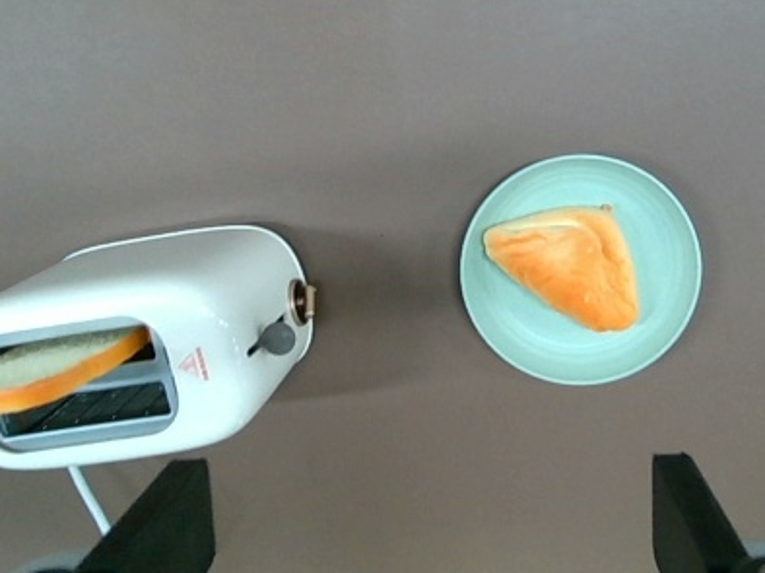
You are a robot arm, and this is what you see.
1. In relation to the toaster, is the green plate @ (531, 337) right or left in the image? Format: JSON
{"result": "right"}
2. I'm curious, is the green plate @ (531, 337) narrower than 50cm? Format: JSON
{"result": true}
